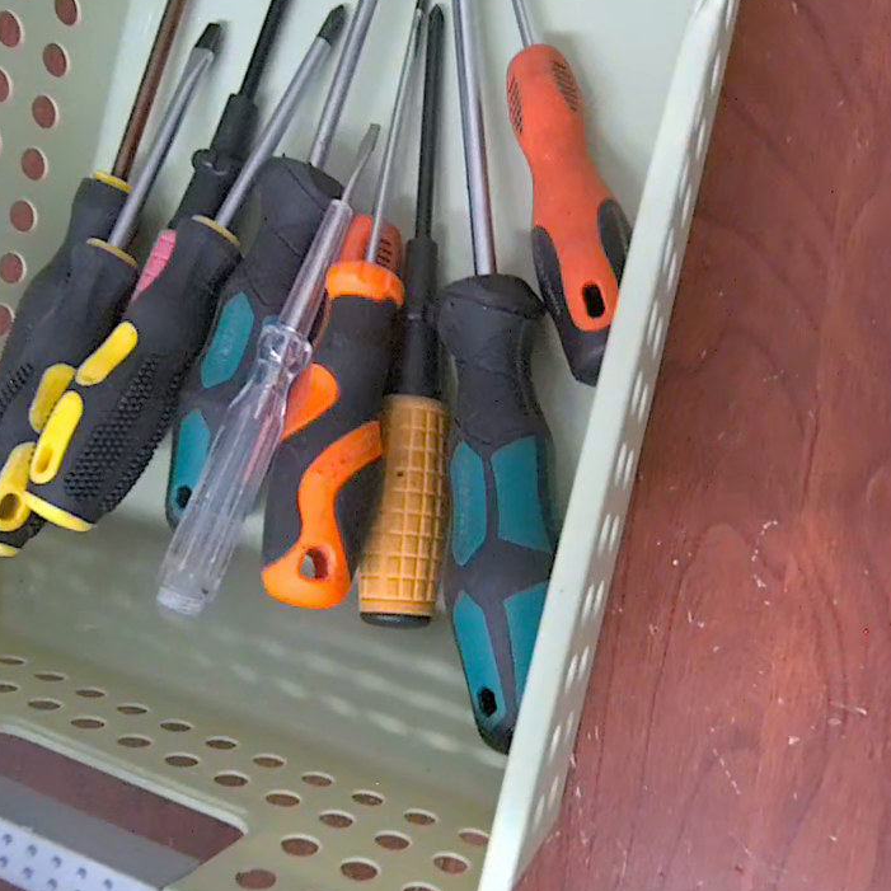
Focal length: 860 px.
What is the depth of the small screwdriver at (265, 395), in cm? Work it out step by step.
Physical size ≈ 11.1 cm
Edges: (174, 613), (347, 200)
Size in the image = √((347 - 174)² + (613 - 200)²) = 448 px
Distance from the camera = focal length × physical size / size in the image = 860 × 11.1 / 448 = 21.3 cm
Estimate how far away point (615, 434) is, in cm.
14.3
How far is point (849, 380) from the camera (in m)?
0.209
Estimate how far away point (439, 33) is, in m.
0.240
